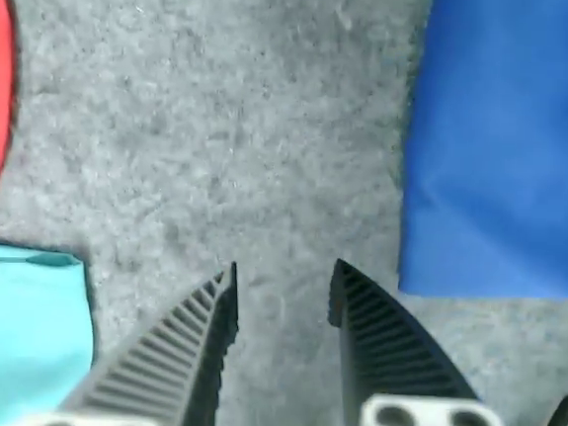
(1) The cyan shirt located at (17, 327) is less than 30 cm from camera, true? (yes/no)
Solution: Yes
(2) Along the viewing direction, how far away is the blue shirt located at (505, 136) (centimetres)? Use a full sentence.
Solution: In camera coordinates, the blue shirt located at (505, 136) has a depth of 19.8 cm.
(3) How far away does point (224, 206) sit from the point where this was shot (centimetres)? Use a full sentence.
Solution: The distance between the lens and point (224, 206) is 21.1 cm.
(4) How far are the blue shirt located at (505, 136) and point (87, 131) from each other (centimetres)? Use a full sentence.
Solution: The blue shirt located at (505, 136) and point (87, 131) are 18.4 cm apart.
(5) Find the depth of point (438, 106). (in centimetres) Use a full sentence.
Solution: The depth of point (438, 106) is 19.4 cm.
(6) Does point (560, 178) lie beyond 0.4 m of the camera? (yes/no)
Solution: No
